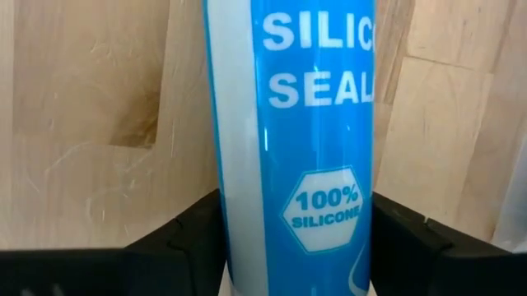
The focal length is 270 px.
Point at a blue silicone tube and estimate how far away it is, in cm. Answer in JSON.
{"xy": [291, 46], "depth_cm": 6.3}
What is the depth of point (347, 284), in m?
0.07
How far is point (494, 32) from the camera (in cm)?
11.1
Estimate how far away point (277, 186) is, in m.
0.07
